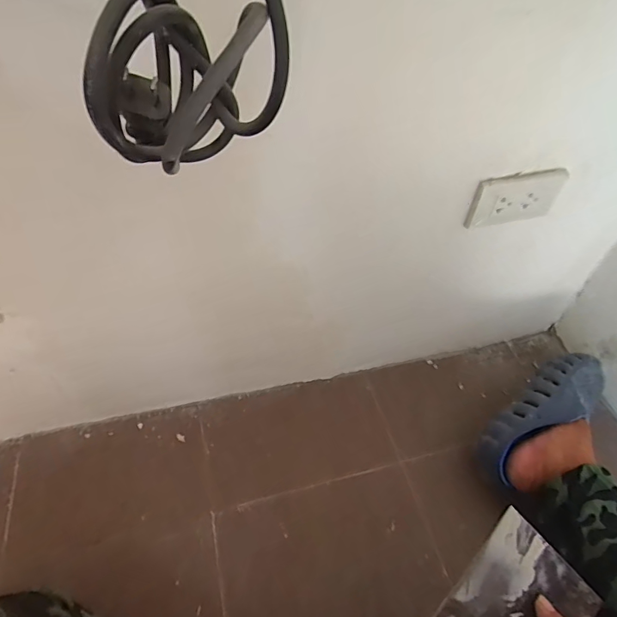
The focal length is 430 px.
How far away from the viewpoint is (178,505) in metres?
0.673

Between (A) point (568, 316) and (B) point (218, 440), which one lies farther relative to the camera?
(A) point (568, 316)

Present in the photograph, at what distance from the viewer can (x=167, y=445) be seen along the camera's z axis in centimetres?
73.2

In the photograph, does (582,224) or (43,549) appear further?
(582,224)

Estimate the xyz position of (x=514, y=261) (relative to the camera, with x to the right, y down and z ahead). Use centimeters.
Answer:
(36.4, -8.3, 75.5)

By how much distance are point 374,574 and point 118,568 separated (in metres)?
0.370

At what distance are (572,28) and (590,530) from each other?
61.7cm

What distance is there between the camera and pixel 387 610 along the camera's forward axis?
60.2 cm

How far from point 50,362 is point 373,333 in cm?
52.5

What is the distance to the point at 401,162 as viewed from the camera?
1.990ft

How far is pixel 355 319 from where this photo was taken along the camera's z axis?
77.5cm

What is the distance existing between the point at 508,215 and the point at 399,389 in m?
0.387

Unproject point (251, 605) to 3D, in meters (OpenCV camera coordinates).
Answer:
(-0.078, 0.409, 0.592)

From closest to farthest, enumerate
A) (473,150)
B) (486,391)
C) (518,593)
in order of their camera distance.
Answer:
(518,593), (473,150), (486,391)

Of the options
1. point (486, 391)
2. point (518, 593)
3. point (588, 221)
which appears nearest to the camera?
point (518, 593)

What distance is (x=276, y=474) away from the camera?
702mm

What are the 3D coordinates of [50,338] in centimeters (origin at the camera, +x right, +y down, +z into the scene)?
(-36.6, 4.3, 60.6)

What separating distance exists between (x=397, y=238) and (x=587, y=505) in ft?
1.508

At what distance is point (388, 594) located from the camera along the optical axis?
0.616 metres

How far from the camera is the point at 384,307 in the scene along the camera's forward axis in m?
0.746

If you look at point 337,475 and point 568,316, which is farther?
point 568,316

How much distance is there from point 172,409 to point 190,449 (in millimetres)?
88

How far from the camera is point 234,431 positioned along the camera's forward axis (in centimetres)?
74.8
